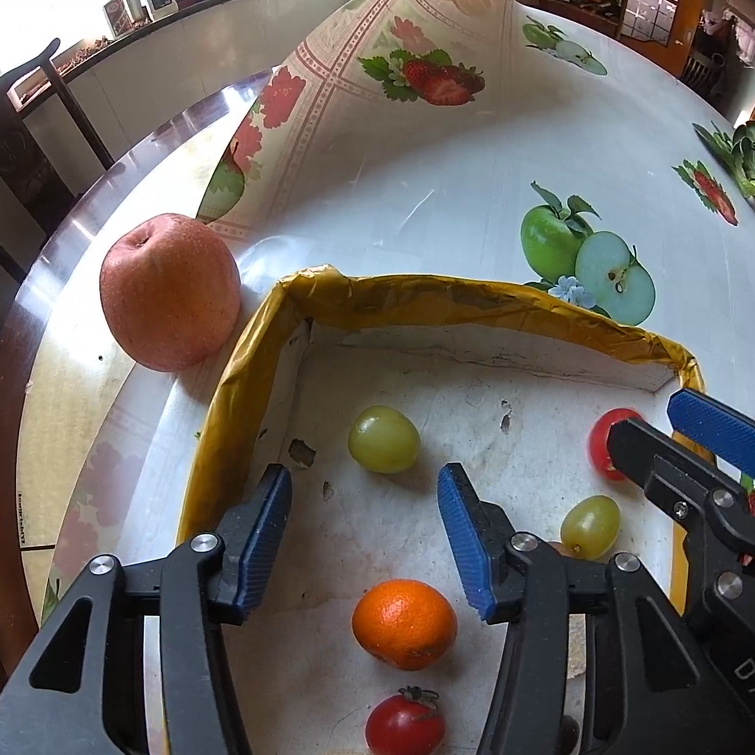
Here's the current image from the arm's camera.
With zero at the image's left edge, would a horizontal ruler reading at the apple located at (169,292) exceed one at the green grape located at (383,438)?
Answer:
No.
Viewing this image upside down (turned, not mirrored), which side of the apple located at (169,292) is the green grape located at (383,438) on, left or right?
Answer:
Left.
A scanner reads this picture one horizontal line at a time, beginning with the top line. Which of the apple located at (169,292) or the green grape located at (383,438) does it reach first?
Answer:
The apple.
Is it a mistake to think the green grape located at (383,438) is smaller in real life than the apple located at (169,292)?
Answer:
No.
